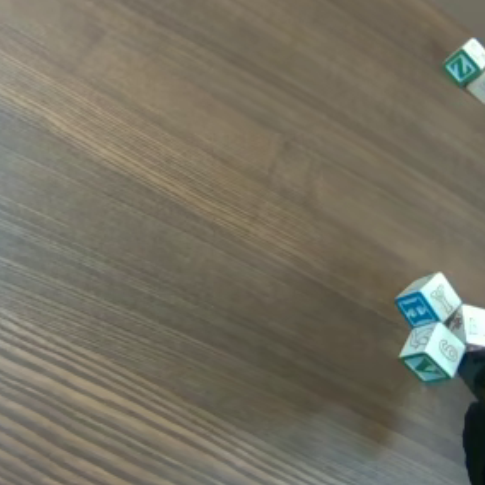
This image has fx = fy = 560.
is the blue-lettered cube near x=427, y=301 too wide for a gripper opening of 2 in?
no

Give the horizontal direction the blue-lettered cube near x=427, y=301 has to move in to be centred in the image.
left

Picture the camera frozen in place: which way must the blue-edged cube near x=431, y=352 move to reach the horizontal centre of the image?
left

